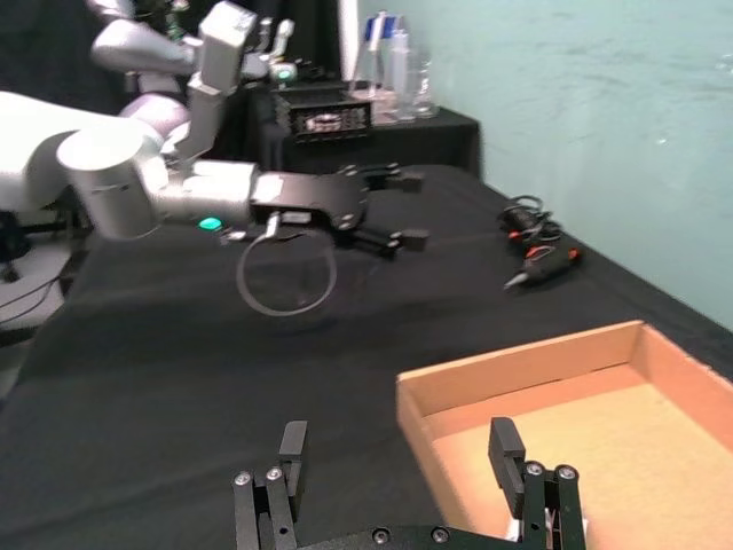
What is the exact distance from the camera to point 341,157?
46.51 inches

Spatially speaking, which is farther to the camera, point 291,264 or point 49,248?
point 49,248

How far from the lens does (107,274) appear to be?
1.680ft

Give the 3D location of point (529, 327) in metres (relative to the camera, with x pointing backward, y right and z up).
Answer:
(-0.416, 0.152, -0.047)

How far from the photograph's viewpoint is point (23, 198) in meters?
0.369

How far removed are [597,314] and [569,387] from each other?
0.391 feet

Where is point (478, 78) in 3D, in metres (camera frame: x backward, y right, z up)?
(-1.258, 0.316, 0.554)

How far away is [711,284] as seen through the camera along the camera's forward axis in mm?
701

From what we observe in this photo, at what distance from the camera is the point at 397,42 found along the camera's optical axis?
1.226m

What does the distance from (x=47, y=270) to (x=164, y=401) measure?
85.86 inches

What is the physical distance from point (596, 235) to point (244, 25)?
0.852m

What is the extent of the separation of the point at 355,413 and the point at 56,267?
2294 mm

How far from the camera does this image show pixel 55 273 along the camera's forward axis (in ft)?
6.763

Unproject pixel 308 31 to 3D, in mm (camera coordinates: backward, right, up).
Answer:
(-2195, -278, 1199)

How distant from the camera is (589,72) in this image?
87.1 centimetres

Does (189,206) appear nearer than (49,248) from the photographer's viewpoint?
Yes

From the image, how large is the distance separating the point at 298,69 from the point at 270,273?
1.034 m

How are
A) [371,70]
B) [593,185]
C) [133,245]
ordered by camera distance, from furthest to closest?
1. [371,70]
2. [593,185]
3. [133,245]

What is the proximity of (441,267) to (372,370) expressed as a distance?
0.189m

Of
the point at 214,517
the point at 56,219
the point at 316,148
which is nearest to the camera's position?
the point at 214,517

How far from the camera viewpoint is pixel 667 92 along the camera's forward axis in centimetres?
72.4

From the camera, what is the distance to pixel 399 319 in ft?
1.403

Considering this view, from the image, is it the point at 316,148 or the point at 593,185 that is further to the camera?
the point at 316,148
